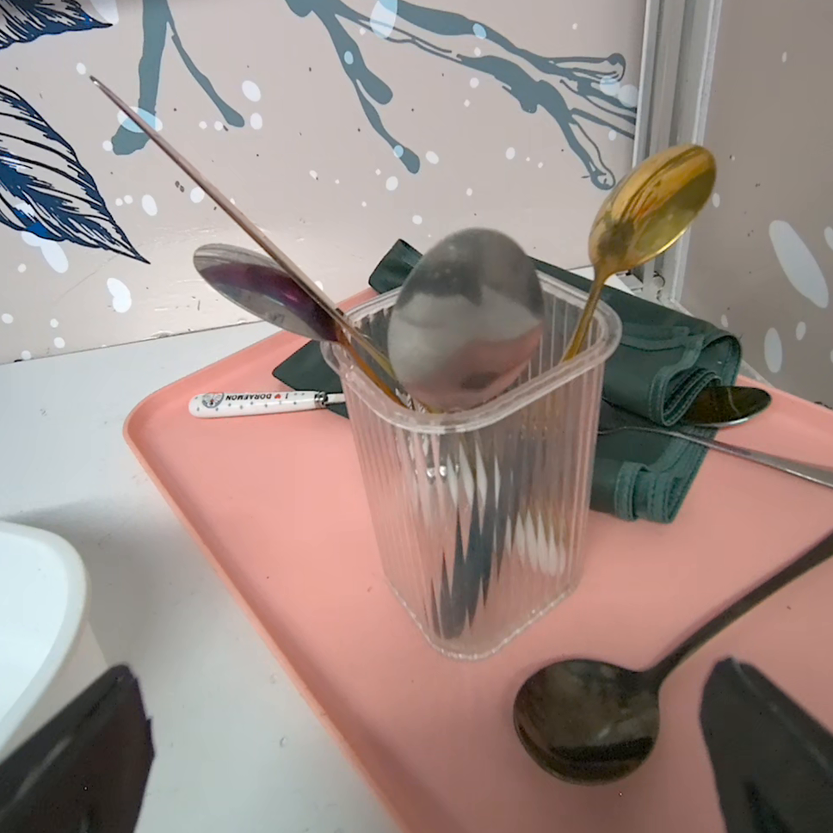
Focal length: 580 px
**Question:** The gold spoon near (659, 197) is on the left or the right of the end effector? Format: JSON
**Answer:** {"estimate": "right"}

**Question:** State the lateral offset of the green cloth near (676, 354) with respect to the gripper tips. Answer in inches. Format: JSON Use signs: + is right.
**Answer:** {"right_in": 5}

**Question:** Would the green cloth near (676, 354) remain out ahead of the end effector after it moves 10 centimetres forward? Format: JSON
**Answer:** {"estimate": true}

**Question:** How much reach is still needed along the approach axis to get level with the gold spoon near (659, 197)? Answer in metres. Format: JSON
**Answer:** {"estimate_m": 0.14}

